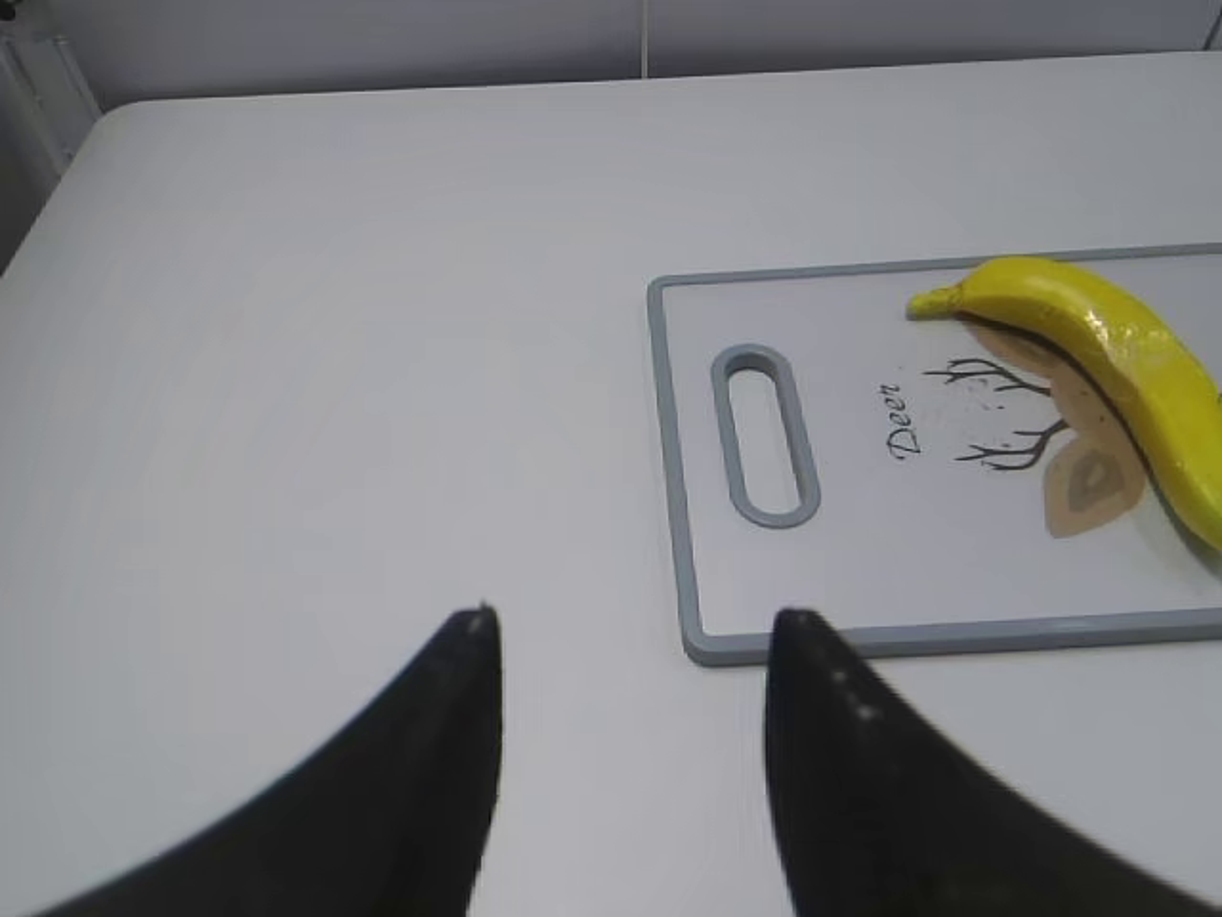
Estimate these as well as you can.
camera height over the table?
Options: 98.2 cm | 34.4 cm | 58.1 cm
34.4 cm
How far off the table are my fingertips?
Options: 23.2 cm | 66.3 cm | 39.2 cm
23.2 cm
